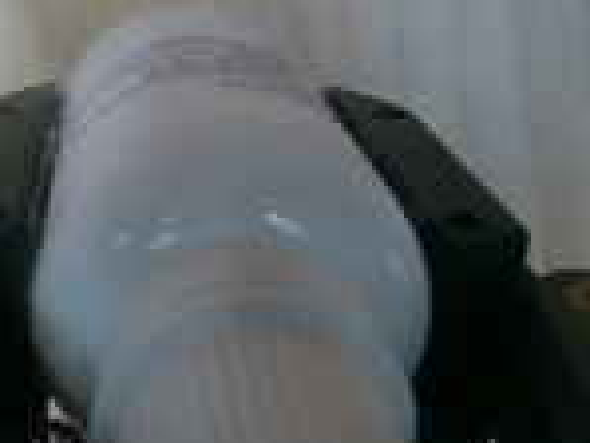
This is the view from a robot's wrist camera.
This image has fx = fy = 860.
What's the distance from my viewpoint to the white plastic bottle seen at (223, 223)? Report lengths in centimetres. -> 7.0
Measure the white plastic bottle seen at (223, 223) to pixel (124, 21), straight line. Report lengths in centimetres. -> 6.1
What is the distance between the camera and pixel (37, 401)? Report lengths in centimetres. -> 7.8
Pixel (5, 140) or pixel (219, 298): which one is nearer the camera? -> pixel (219, 298)
